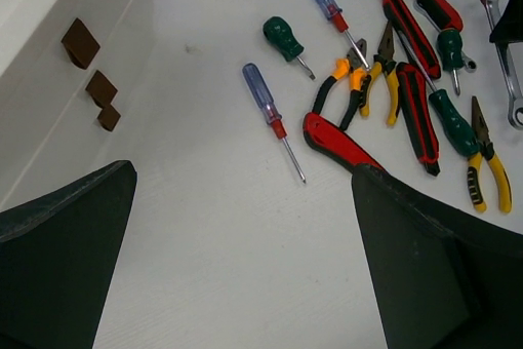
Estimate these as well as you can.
Question: Quick check: fingertips to the green stubby screwdriver seen at (283, 38), along the approach axis, how far, in mm? Answer in a sentence.
Answer: In the gripper's forward direction, the gap from the tips to the green stubby screwdriver seen at (283, 38) measures 327 millimetres.

Question: Which way must you shift to be aligned with the green stubby screwdriver seen at (283, 38): left or right? Answer in a sentence.
Answer: The side of the gripper that the green stubby screwdriver seen at (283, 38) is on is the right.

